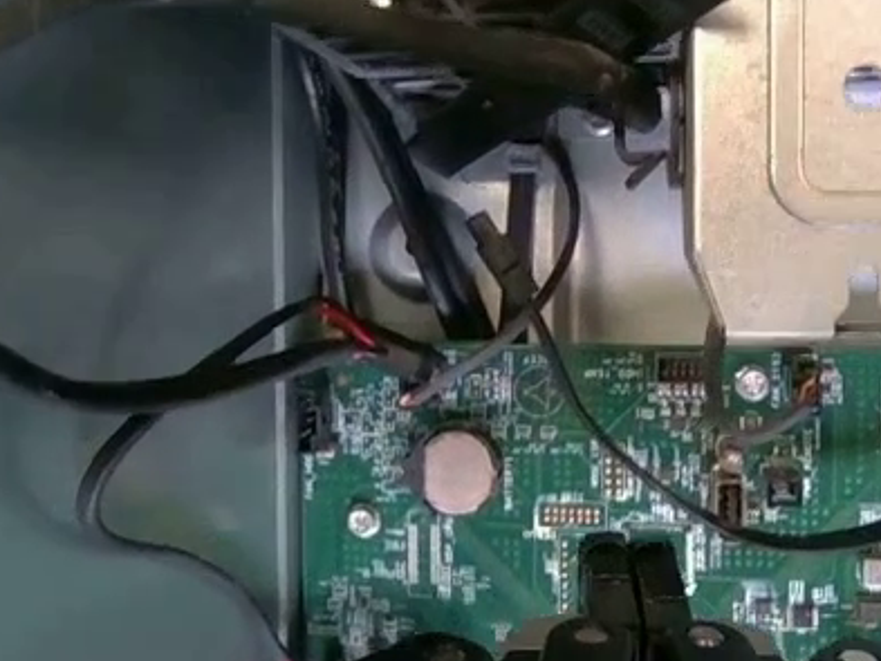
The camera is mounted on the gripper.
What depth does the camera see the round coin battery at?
About 0.210 metres.
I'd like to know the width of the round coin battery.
0.022 metres or so.
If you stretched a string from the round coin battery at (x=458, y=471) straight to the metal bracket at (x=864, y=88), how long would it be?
They're about 0.130 metres apart.
